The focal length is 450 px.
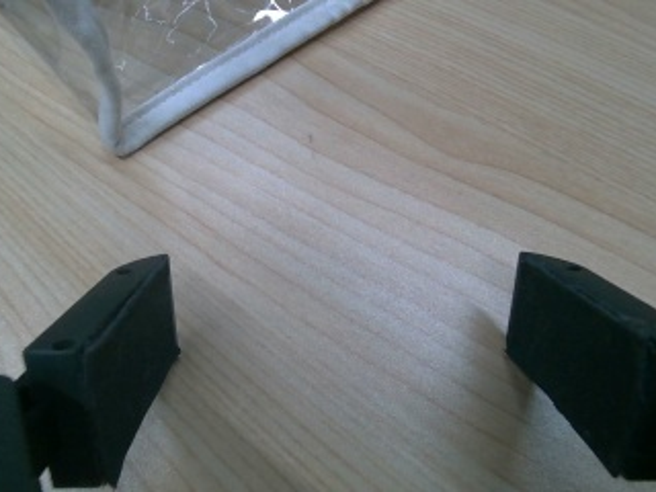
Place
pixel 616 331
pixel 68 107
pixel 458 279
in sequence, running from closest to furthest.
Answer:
1. pixel 616 331
2. pixel 458 279
3. pixel 68 107

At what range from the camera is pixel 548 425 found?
4.34 inches

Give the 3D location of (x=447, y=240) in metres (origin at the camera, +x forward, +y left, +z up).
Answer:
(0.133, -0.035, 0.002)

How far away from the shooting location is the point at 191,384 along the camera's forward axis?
0.361 feet

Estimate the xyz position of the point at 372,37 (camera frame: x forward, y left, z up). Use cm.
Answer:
(16.9, -1.7, 7.9)

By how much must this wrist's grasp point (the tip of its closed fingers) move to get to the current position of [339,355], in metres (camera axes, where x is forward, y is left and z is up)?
(0.003, 0.000, -0.022)

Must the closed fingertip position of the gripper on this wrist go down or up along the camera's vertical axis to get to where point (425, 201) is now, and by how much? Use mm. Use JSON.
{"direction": "up", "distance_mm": 20}

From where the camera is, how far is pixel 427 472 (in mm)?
104

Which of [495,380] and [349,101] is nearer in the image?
[495,380]

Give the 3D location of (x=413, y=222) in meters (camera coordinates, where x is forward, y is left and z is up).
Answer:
(0.135, -0.025, 0.007)

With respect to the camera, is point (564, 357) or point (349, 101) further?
point (349, 101)

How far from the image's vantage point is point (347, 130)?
150 mm

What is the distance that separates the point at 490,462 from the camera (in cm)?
10.6

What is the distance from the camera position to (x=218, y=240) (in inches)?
5.11

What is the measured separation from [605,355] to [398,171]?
86mm

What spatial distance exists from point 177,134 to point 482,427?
0.12 m

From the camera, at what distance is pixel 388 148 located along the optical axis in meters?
0.15

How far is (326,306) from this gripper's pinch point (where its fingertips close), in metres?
0.01

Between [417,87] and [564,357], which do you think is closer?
[564,357]

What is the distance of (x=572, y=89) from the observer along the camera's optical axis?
0.16 meters

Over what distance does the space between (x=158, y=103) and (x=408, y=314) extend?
10.3cm

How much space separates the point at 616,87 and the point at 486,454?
0.444ft

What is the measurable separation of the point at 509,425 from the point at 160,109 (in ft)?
0.45

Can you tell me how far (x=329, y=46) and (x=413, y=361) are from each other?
118 mm

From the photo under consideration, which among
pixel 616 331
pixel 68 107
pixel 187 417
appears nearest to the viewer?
pixel 616 331

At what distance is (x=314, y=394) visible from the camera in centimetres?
11.1

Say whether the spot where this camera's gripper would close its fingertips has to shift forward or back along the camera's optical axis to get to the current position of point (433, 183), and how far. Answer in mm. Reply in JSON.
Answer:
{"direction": "forward", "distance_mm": 29}
